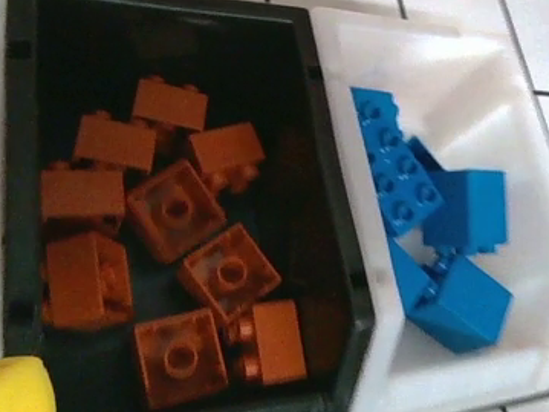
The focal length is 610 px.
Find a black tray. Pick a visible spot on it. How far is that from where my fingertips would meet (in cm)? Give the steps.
Where the fingertips would meet: at (347, 388), depth ~ 9.4 cm
Black tray: at (17, 134), depth ~ 19.2 cm
Ahead = object depth - fingertip depth = 19.2 - 9.4 = 9.8 cm
Right of the fingertips ~ -10.4 cm
Down from the fingertips ~ -4.5 cm
Total distance = sqrt(ahead**2 + right**2 + down**2) = sqrt(9.8**2 + (-10.4)**2 + (-4.5)**2) = 15.0 cm
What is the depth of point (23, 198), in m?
0.185
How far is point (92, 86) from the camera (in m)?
0.272
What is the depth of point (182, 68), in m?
0.273
